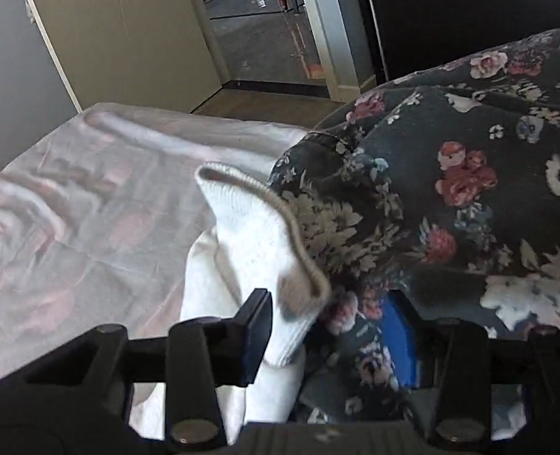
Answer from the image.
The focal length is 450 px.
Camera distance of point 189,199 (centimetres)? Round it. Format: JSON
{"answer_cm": 60}
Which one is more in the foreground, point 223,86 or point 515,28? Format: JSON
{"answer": "point 515,28"}
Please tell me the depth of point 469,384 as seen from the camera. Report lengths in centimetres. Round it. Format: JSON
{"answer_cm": 7}
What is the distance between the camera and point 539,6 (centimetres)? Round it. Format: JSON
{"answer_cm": 100}
